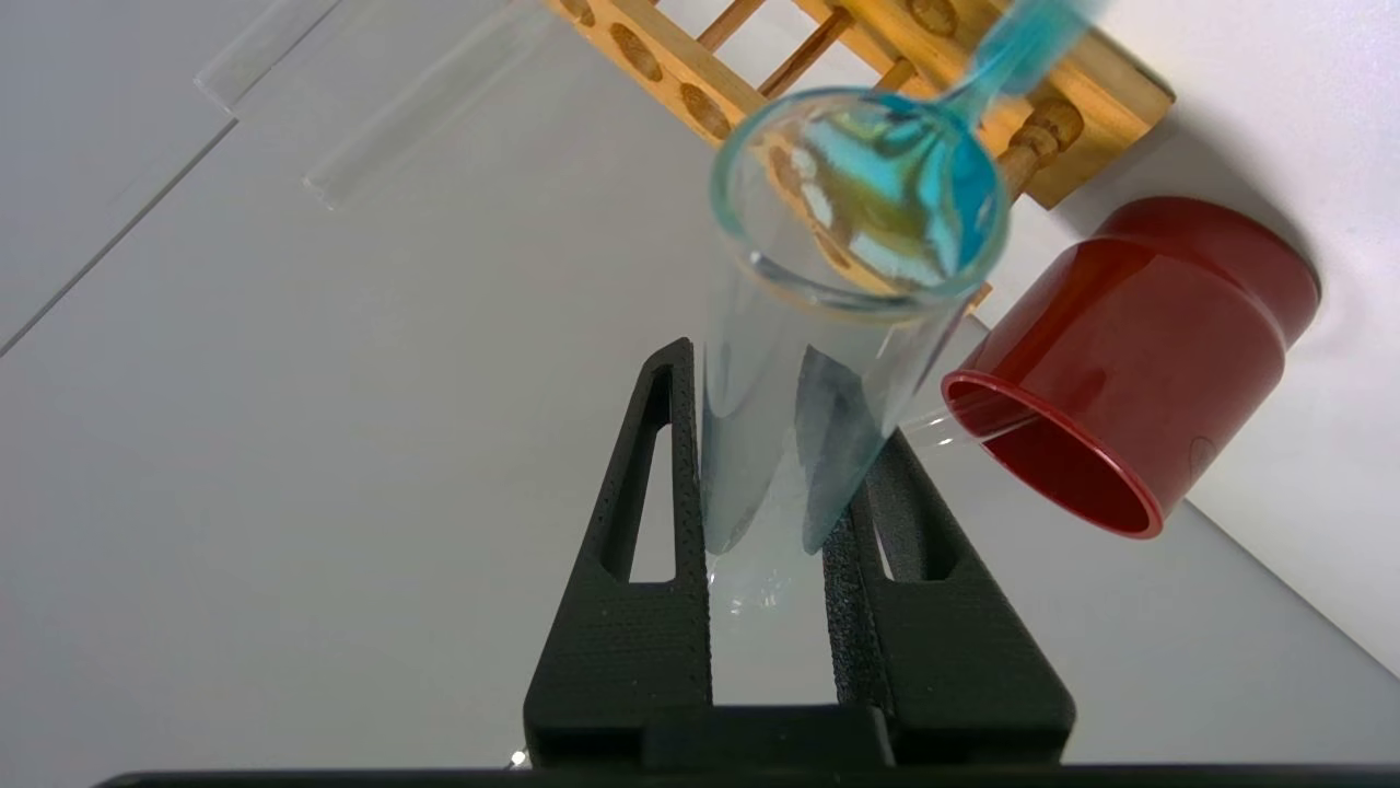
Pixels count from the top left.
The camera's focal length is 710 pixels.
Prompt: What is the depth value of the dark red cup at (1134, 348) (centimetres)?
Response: 20.5 cm.

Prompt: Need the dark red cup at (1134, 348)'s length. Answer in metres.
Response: 0.111 m.

